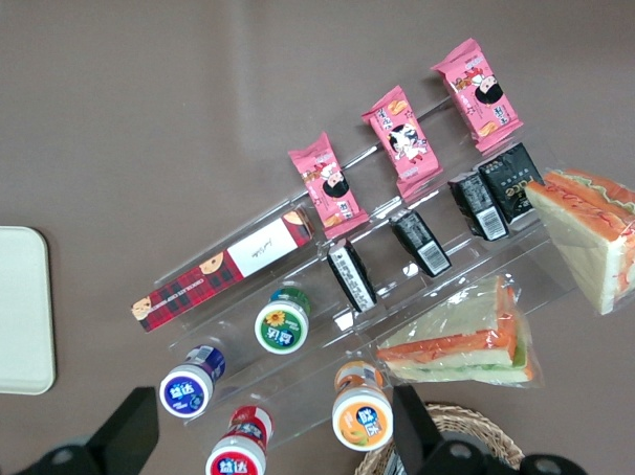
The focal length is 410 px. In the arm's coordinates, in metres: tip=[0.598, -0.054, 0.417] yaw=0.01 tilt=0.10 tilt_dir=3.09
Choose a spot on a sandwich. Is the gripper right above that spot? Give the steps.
Sandwich: pixel (593, 241)
Where the gripper would land: (327, 255)
Gap right in the picture ≈ 0.220 m
Gap up in the picture ≈ 0.037 m
Picture right, in the arm's axes = (cos(yaw), sin(yaw)) = (cos(0.01), sin(0.01)) = (1.000, 0.010)
Picture up, in the arm's axes = (-sin(yaw), cos(yaw)) = (-0.010, 1.000)
Move = gap right × picture right + gap up × picture up = 0.220 × (1.000, 0.010) + 0.037 × (-0.010, 1.000) = (0.220, 0.039) m
Target = tip + move = (0.598, -0.054) + (0.220, 0.039) = (0.818, -0.015) m
Distance to move = √(0.220² + 0.039²) = 0.223 m
Lined up (within 0.02 m)? 0.223 ≥ 0.02, so no
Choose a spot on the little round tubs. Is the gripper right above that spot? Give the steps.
Little round tubs: pixel (280, 328)
Where the gripper would land: (327, 255)
Gap right in the picture ≈ -0.043 m
Gap up in the picture ≈ -0.058 m
Picture right, in the arm's axes = (cos(yaw), sin(yaw)) = (cos(0.01), sin(0.01)) = (1.000, 0.010)
Picture up, in the arm's axes = (-sin(yaw), cos(yaw)) = (-0.010, 1.000)
Move = gap right × picture right + gap up × picture up = -0.043 × (1.000, 0.010) + (-0.058) × (-0.010, 1.000) = (-0.042, -0.058) m
Target = tip + move = (0.598, -0.054) + (-0.042, -0.058) = (0.556, -0.112) m
Distance to move = √((-0.042)² + (-0.058)²) = 0.072 m
Lined up (within 0.02 m)? 0.072 ≥ 0.02, so no
